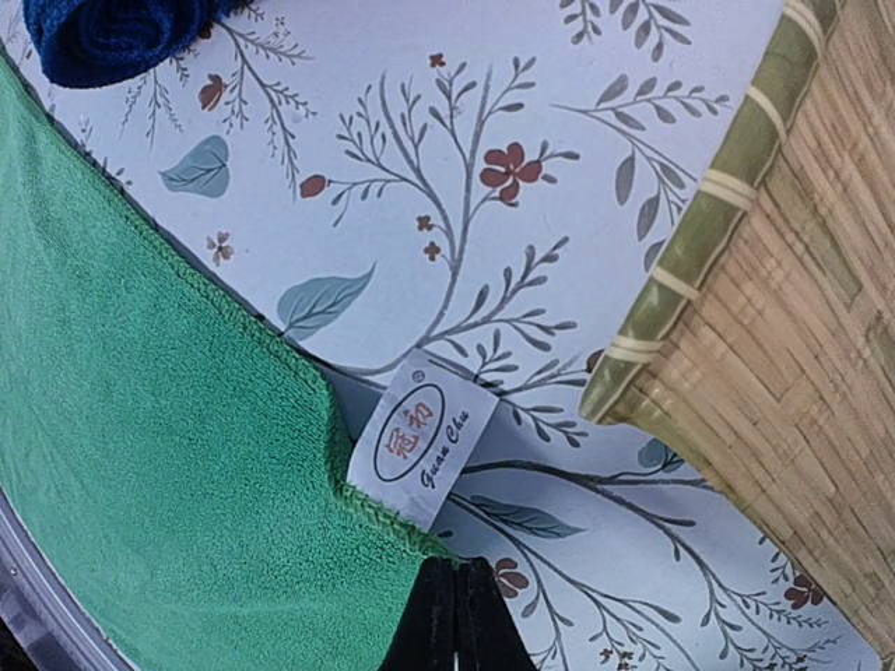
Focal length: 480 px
The distance from the camera to the label is 110mm.
The label is approximately 25mm in width.
